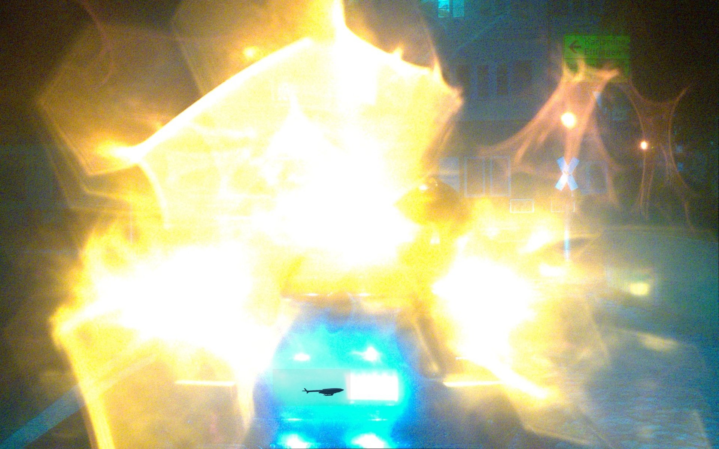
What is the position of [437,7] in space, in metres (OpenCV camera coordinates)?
(3.14, -8.25, 50.11)

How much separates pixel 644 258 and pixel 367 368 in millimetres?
10521

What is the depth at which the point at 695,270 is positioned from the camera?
1299cm

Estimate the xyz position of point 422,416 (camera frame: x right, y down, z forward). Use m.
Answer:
(0.29, 0.86, 5.67)

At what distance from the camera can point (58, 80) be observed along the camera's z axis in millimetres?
68581

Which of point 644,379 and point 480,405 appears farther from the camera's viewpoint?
point 644,379

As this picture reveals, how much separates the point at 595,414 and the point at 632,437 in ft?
2.17

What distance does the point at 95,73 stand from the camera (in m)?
70.4

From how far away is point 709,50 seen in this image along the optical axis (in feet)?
43.5

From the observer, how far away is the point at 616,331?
12.7 m

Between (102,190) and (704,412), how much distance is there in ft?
148

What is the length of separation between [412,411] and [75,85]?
6525cm

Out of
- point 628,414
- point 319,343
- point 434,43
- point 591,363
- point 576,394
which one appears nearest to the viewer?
point 319,343

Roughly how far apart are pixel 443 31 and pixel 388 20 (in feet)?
7.30

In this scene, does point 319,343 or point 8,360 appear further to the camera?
point 8,360

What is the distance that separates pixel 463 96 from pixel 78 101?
86.0ft

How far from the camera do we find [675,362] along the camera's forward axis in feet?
33.8

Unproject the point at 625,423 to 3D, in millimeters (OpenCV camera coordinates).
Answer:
(1660, 1250, 7930)

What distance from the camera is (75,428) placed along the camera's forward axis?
8.26 metres

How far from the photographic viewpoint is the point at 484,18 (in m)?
49.8

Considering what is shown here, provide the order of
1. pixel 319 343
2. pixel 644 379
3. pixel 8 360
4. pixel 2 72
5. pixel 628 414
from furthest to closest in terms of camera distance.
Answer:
pixel 2 72 > pixel 8 360 > pixel 644 379 > pixel 628 414 > pixel 319 343

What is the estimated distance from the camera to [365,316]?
18.7ft

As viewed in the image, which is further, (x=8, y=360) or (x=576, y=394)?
(x=8, y=360)
